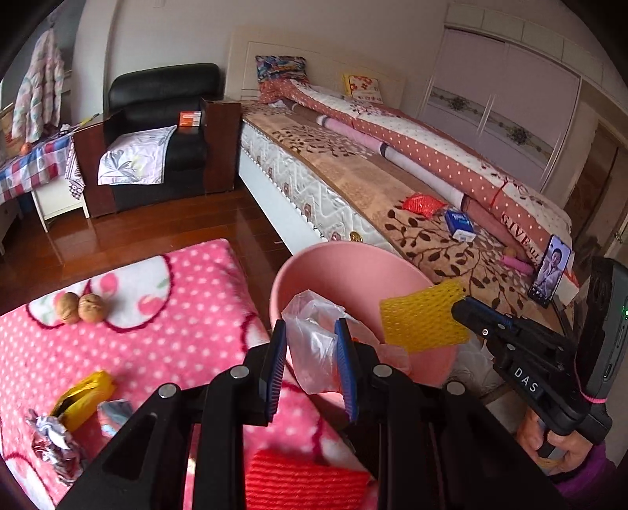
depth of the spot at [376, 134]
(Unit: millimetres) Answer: Roughly 728 mm
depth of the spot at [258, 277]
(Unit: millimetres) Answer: Roughly 946 mm
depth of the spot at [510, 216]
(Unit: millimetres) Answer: Roughly 398 mm
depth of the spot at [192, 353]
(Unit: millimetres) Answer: Roughly 205 mm
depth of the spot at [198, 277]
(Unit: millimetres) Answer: Roughly 266 mm
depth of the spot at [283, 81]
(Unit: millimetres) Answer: Roughly 1152 mm
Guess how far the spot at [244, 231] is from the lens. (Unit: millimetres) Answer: Roughly 1125 mm
